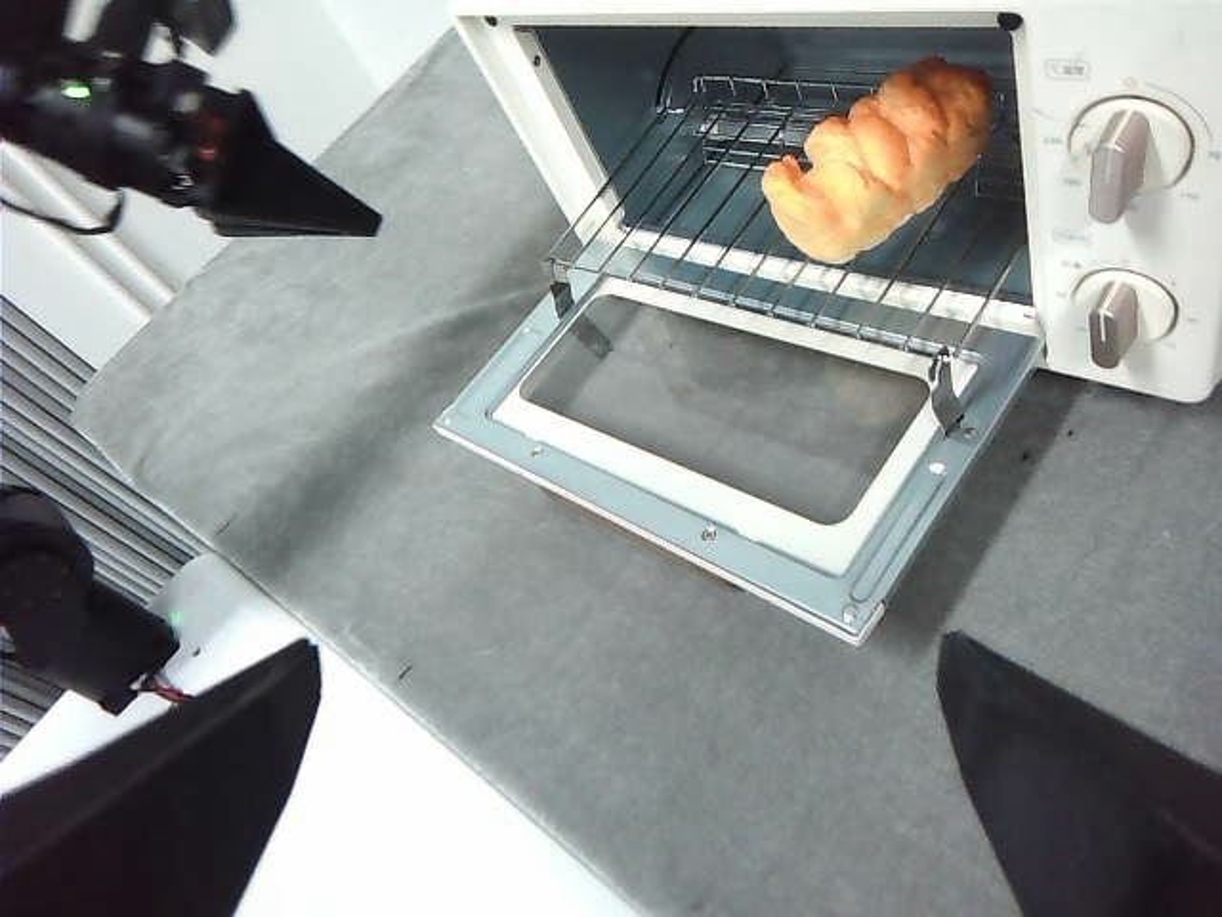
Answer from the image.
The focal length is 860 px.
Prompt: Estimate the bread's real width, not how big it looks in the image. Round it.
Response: 0.06 m wide.

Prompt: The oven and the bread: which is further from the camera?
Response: Farther: the oven

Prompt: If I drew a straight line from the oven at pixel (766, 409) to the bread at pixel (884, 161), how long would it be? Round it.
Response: That's roughly 0.15 m.

